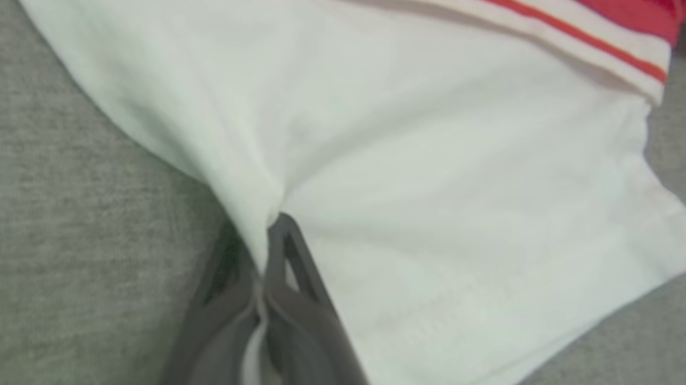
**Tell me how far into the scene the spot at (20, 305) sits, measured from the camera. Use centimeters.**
6.9

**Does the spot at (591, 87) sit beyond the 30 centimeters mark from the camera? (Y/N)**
N

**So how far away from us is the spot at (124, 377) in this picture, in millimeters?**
73

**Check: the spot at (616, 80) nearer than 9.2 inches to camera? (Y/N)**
Y

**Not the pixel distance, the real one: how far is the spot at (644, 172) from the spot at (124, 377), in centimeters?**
13.2

